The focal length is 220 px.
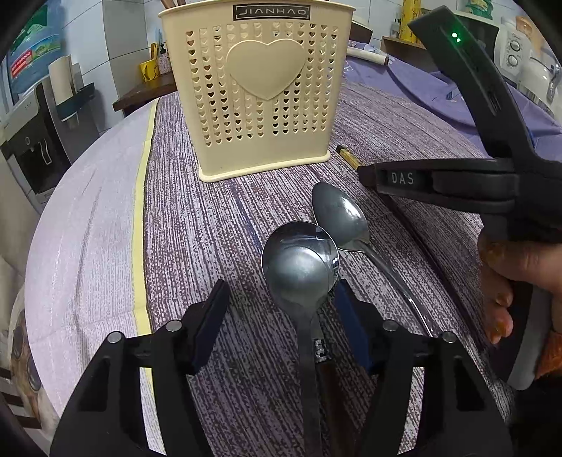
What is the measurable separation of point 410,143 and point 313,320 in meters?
0.270

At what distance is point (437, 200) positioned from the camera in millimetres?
71

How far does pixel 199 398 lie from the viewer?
83mm

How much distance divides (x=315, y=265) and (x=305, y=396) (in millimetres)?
73

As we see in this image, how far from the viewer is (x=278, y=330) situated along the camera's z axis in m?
0.111

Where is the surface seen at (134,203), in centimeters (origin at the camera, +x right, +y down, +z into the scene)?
(-14.0, -2.4, 17.3)

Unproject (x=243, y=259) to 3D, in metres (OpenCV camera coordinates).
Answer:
(-0.024, 0.020, 0.140)

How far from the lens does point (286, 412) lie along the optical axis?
0.081 meters

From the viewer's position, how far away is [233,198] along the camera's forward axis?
17.6 centimetres

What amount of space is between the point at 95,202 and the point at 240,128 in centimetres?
18.6

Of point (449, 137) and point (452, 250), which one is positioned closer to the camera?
point (452, 250)

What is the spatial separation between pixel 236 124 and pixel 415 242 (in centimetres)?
17.0

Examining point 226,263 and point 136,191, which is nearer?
point 226,263

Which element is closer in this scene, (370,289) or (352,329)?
(352,329)

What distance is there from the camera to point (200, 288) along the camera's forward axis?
0.412 ft

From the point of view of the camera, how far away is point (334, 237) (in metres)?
0.142

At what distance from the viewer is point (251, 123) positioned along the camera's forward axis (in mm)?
160

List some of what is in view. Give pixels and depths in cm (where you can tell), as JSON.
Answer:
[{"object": "large round metal spoon", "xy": [300, 262], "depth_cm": 11.5}, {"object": "pale yellow-edged cloth", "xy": [87, 228]}, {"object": "cream perforated utensil holder", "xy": [262, 91], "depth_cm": 13.8}, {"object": "smaller oval spoon", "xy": [339, 216], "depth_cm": 14.0}]
